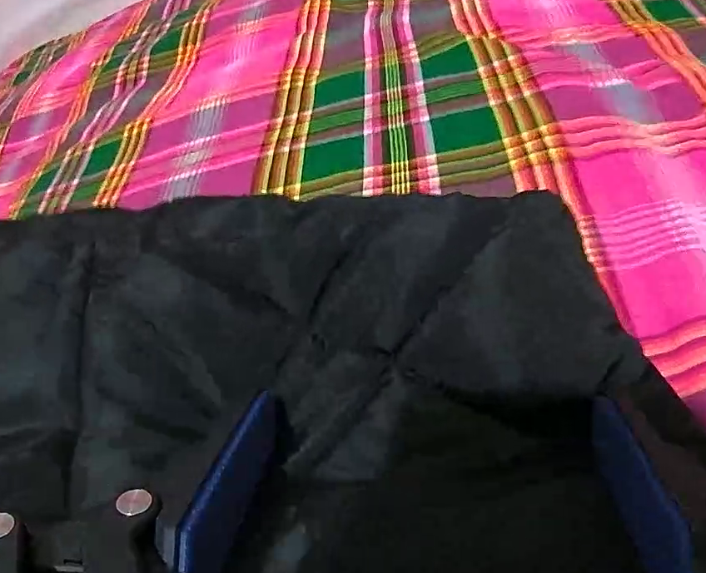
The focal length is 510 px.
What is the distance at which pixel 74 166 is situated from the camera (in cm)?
38.9

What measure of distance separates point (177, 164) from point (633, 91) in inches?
11.63

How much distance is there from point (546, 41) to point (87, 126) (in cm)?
41.2

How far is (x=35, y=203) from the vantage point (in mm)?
377

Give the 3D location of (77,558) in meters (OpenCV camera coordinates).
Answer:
(-0.046, 0.043, 0.065)

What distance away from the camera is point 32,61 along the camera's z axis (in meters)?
0.661

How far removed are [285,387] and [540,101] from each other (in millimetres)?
213

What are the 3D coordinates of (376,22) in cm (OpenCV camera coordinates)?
(1.4, -21.8, 38.3)

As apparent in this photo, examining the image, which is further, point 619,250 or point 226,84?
point 226,84

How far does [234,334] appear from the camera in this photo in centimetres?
15.9

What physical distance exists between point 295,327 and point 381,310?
2.8cm

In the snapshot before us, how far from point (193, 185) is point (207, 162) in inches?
0.81

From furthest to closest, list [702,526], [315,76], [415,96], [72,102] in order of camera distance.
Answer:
[72,102] → [315,76] → [415,96] → [702,526]

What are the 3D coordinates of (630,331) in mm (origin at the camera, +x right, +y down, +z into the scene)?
(99, 17, 165)

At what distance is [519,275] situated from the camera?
0.138m

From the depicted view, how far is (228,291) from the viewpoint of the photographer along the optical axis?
0.550ft

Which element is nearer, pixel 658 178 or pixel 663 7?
pixel 658 178

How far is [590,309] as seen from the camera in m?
0.129

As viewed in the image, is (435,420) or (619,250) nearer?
(435,420)

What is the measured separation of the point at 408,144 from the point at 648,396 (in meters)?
0.197

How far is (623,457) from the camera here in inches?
3.45

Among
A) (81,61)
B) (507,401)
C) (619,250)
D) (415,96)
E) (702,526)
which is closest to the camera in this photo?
(702,526)

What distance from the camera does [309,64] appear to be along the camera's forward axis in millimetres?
364
